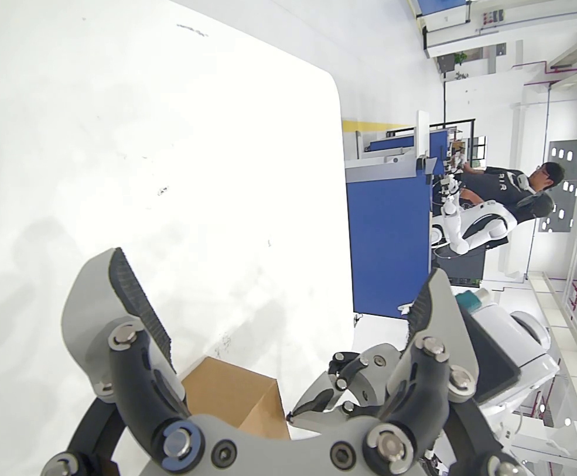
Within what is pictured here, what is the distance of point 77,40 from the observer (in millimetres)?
171

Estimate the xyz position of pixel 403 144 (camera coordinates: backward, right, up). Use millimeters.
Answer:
(-2940, 1173, 950)

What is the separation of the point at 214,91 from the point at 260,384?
0.894ft

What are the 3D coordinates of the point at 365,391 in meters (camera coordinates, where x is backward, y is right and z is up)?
(-0.234, 0.067, -0.133)

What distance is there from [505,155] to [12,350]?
8.126 metres

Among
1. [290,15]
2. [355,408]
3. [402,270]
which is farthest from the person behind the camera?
[290,15]

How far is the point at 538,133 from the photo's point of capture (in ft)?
19.395

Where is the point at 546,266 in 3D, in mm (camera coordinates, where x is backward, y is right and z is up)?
(-6162, 5855, -616)

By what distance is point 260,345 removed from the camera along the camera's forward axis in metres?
0.343

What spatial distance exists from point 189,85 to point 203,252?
0.486ft

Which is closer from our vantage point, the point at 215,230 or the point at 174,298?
the point at 174,298

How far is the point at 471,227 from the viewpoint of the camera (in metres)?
2.144

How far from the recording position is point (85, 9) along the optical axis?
17.4 cm

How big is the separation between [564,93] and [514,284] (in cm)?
413.6

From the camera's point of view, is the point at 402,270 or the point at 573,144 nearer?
the point at 402,270

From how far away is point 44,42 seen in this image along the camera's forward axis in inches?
6.12

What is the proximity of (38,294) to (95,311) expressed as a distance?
0.112m

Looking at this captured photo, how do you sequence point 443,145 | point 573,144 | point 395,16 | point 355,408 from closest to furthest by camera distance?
point 355,408
point 443,145
point 395,16
point 573,144

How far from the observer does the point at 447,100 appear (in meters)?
6.452

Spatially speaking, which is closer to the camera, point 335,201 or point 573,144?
point 335,201

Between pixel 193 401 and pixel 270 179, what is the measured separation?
25.9 cm

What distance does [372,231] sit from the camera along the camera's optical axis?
1.144m

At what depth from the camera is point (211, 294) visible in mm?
274
